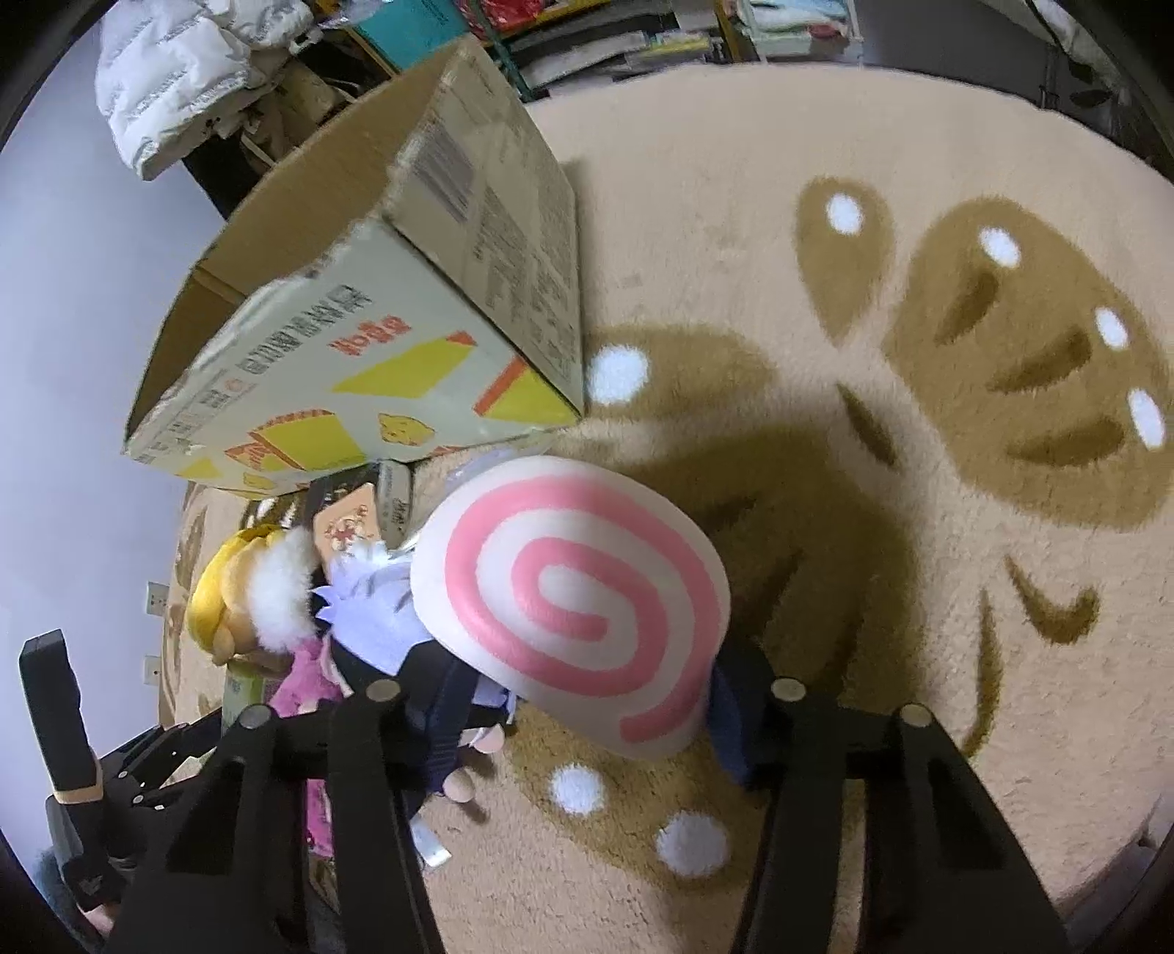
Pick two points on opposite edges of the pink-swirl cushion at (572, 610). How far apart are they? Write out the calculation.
True size ≈ 5.3 cm
Edges: (519, 695), (649, 489)
Size in the image = √((649 - 519)² + (695 - 489)²) = 244 px
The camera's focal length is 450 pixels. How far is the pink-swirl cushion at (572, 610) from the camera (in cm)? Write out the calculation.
Distance from the camera = focal length × true size / size in the image = 450 × 5.3 / 244 = 9.8 cm
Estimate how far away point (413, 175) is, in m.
0.078
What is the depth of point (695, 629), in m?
0.092
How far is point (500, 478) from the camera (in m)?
0.100
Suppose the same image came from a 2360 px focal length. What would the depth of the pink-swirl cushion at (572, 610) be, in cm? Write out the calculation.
Distance from the camera = focal length × true size / size in the image = 2360 × 5.3 / 244 = 51.3 cm
